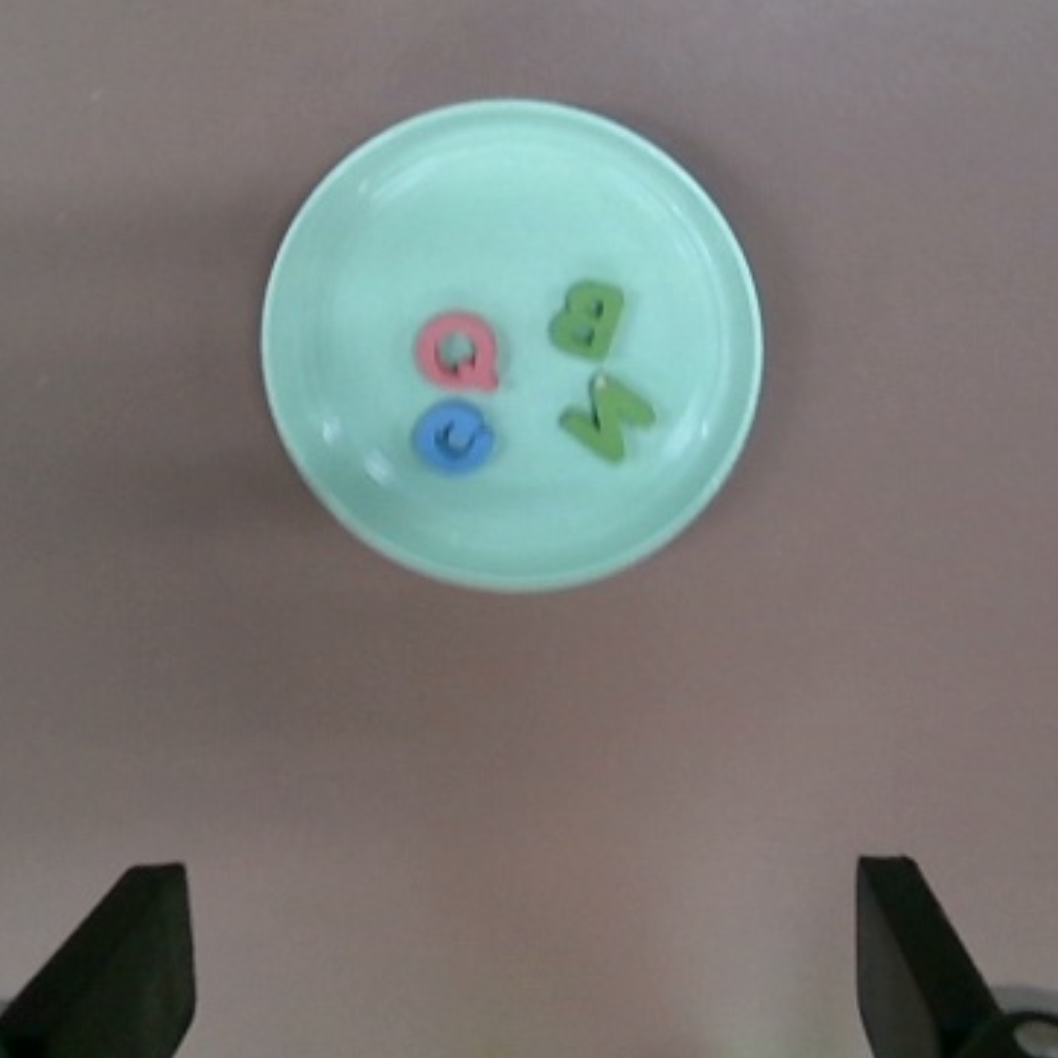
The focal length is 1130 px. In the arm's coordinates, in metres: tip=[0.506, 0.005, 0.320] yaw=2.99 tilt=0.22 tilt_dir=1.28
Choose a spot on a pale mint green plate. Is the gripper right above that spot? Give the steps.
Pale mint green plate: pixel (479, 208)
Going straight down, the gripper lands at: (587, 359)
Error right in the image ~ -0.042 m
Error up in the image ~ 0.060 m
Image right, in the arm's axes = (cos(yaw), sin(yaw)) = (cos(2.99), sin(2.99)) = (-0.989, 0.151)
Image up, in the arm's axes = (-sin(yaw), cos(yaw)) = (-0.151, -0.989)
Move = error right * image right + error up * image up = -0.042 * (-0.989, 0.151) + 0.060 * (-0.151, -0.989) = (0.032, -0.066) m
New position = tip + move = (0.506, 0.005) + (0.032, -0.066) = (0.538, -0.061) m
Distance to move = sqrt(0.032**2 + (-0.066)**2) = 0.073 m
Lined up (within 0.02 m)? 0.073 >= 0.02, so no
